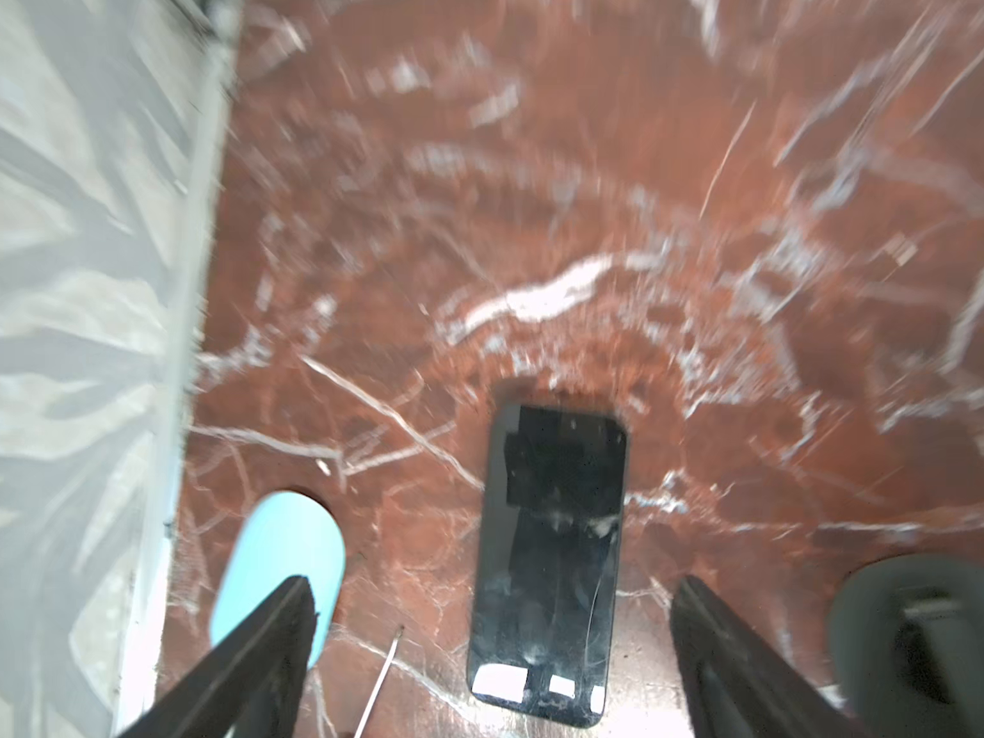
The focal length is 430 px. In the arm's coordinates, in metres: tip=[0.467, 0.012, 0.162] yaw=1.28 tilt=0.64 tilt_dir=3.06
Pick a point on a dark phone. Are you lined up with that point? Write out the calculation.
Dark phone: pixel (553, 500)
Going straight down, the gripper lands at: (533, 499)
Gap right in the picture ≈ 0.011 m
Gap up in the picture ≈ -0.001 m
Picture right, in the arm's axes = (cos(yaw), sin(yaw)) = (cos(1.28), sin(1.28)) = (0.287, 0.958)
Picture up, in the arm's axes = (-sin(yaw), cos(yaw)) = (-0.958, 0.287)
Move = gap right * picture right + gap up * picture up = 0.011 * (0.287, 0.958) + (-0.001) * (-0.958, 0.287) = (0.004, 0.010) m
Goal = tip + move = (0.467, 0.012) + (0.004, 0.010) = (0.471, 0.022) m
Length of the move = sqrt(0.004^2 + 0.010^2) = 0.011 m
Lined up (within 0.02 m)? 0.011 < 0.02, so yes
